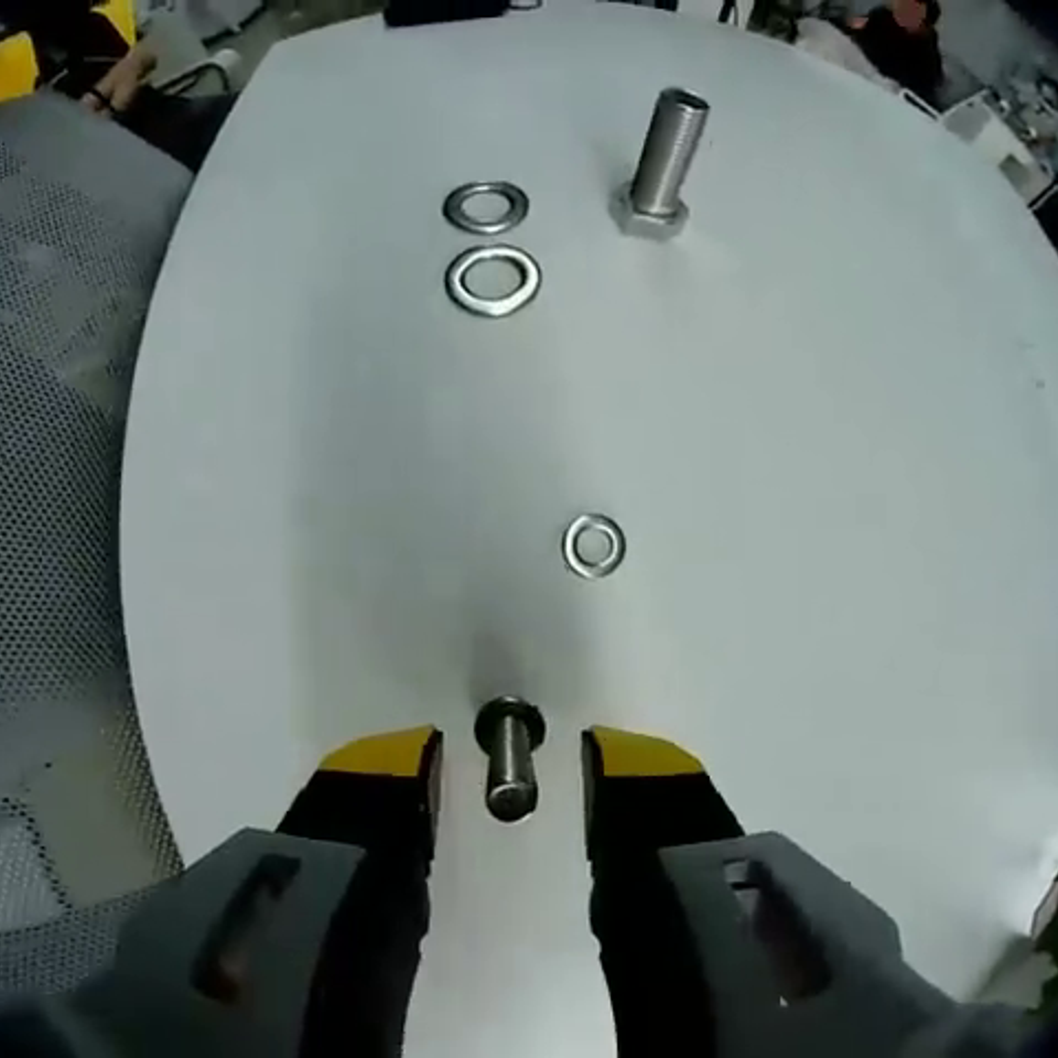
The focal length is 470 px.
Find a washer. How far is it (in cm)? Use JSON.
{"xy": [594, 543], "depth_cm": 14.3}
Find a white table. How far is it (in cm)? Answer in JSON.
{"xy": [860, 439], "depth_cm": 14.9}
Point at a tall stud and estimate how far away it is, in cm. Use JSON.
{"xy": [664, 162], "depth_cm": 12.6}
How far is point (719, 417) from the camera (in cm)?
15.0
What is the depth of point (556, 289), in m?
0.160
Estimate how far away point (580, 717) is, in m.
0.135
